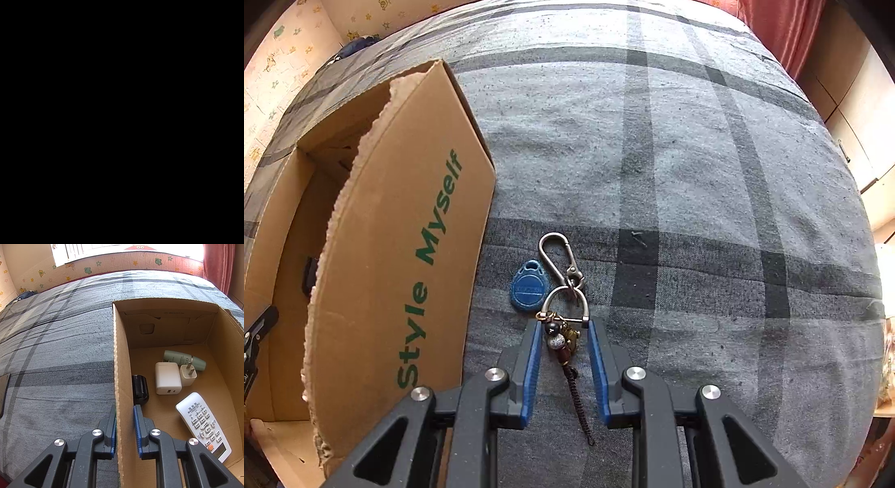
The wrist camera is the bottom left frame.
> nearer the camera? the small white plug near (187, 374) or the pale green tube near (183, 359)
small white plug
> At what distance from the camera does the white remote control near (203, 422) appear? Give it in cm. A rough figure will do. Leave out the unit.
14
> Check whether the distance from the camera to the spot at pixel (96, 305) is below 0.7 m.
yes
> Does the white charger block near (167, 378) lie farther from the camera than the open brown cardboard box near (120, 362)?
yes
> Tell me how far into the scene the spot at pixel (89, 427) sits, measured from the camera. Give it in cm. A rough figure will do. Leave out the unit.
18
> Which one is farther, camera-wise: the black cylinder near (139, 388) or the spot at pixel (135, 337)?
spot at pixel (135, 337)
